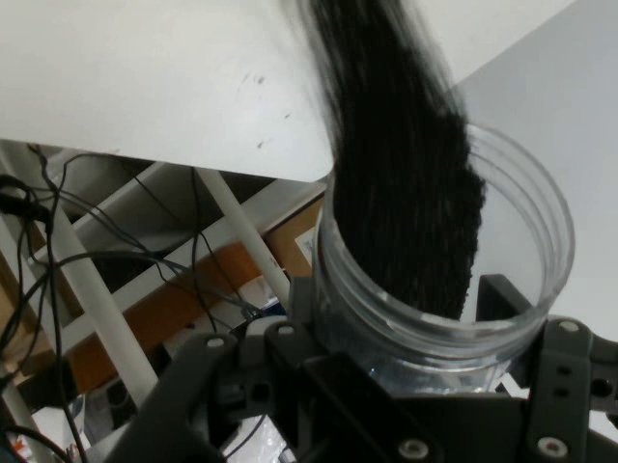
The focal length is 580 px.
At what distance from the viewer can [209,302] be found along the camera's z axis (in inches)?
50.60

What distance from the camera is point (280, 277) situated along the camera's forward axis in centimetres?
118.4

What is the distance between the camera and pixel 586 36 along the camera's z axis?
882 mm

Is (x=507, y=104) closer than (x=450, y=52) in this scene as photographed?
No

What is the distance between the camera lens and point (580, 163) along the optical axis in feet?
2.982

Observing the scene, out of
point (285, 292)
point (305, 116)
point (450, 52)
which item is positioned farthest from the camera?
point (285, 292)

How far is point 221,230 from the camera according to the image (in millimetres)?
1247

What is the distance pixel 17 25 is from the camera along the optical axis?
0.254 metres

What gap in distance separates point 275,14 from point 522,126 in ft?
2.219

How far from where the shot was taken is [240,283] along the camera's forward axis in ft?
4.120

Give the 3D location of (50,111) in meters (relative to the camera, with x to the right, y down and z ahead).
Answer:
(-0.142, -0.065, 0.323)

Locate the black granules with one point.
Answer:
[406, 174]

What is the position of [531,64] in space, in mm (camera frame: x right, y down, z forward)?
(344, -259, 914)

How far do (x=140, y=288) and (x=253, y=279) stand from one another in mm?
259

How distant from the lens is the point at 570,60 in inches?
35.17

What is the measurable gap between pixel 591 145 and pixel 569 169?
0.154 ft

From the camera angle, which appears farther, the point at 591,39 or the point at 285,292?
the point at 285,292

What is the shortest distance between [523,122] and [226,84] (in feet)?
2.173
